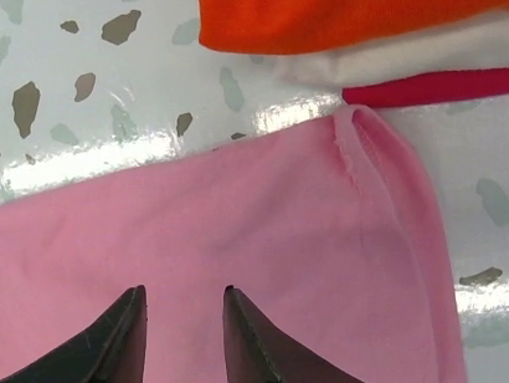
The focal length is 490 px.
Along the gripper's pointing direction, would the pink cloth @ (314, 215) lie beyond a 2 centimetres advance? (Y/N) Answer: Y
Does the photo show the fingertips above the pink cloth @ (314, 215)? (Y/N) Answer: N
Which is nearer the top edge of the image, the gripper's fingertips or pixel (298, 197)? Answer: pixel (298, 197)
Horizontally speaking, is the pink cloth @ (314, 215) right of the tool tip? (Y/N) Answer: Y
